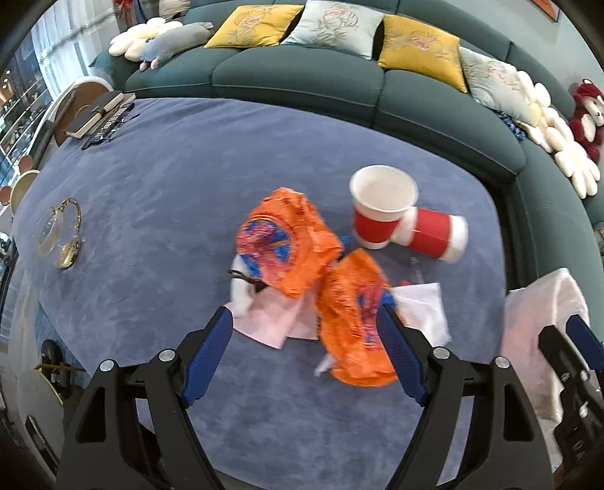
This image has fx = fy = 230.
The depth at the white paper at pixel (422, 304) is 21.5 cm.
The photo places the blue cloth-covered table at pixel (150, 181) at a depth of 32.8 cm.
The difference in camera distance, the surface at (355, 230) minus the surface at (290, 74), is -43.9 cm.
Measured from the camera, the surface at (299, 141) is 38.0 cm away.
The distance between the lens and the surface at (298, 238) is 22.7 cm.
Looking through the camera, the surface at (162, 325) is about 22.6 cm away.
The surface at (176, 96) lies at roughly 86.1 cm from the camera.
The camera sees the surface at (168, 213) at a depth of 29.9 cm.
